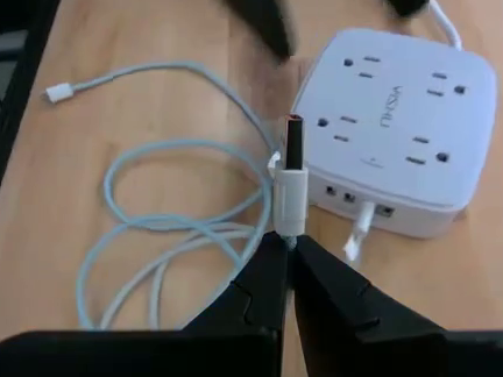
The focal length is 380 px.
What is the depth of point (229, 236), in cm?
22.1
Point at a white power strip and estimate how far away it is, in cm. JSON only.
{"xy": [395, 104], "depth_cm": 20.3}
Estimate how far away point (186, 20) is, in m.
0.310
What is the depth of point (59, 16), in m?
0.327
